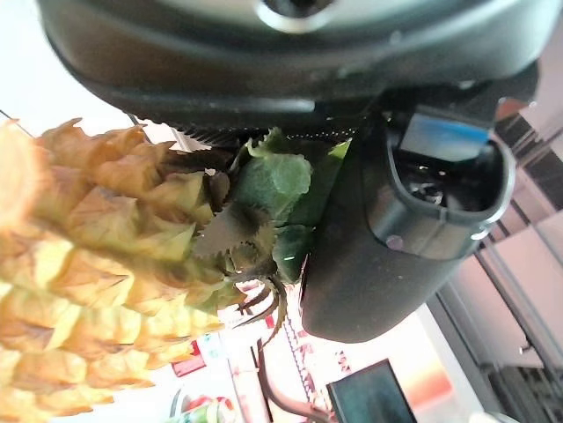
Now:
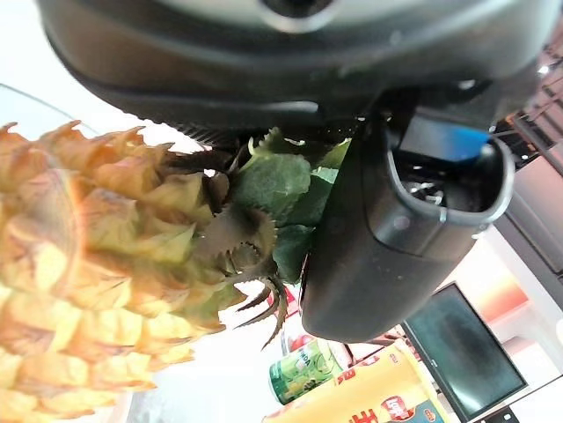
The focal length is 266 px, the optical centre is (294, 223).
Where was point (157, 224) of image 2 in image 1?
moved
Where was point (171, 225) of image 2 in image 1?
moved
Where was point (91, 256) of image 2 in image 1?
moved
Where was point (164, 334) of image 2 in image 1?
moved
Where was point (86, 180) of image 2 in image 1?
moved
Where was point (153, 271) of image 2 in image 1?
moved
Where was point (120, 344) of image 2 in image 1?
moved
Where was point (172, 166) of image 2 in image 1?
on the gripper
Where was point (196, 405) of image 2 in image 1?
out of view
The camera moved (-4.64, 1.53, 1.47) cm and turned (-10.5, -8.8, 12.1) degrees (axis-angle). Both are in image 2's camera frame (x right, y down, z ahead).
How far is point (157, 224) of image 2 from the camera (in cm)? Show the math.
In image 1: it moved, so can't triangulate
Estimated depth ≈ 8.3 cm
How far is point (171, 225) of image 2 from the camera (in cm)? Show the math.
In image 1: it moved, so can't triangulate
Estimated depth ≈ 8.5 cm
